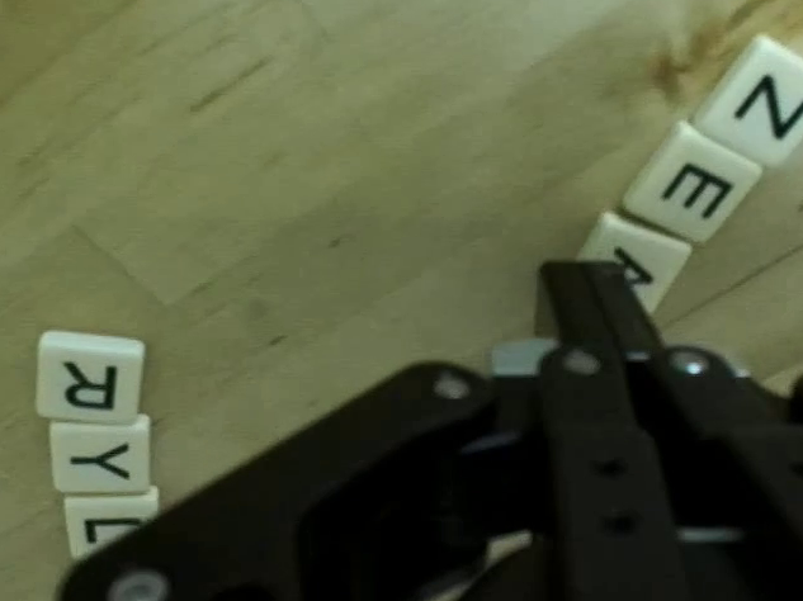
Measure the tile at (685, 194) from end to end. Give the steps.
Real size ~ 1.9 cm
Edge pixels: (660, 228), (722, 145)
Size in the image = sqrt((722 - 660)**2 + (228 - 145)**2) = 104 px
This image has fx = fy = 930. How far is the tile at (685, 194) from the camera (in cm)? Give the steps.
Depth = focal length * real size / size in the image = 930 * 1.9 / 104 = 17.0 cm
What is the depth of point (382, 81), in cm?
15.4
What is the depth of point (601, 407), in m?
0.116
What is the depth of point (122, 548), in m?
0.091
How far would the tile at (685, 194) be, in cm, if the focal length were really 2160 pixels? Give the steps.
Depth = focal length * real size / size in the image = 2160 * 1.9 / 104 = 39.5 cm
